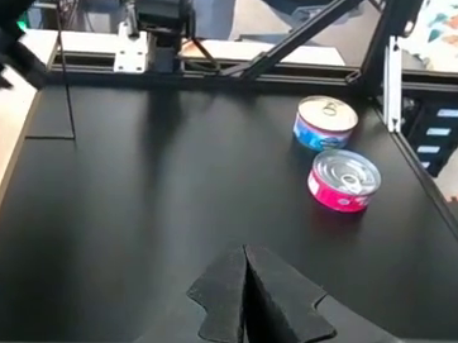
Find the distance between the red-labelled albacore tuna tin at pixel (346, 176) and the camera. 20.2 in or so.
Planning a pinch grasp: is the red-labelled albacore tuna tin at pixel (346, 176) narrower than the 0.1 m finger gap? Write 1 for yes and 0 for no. 1
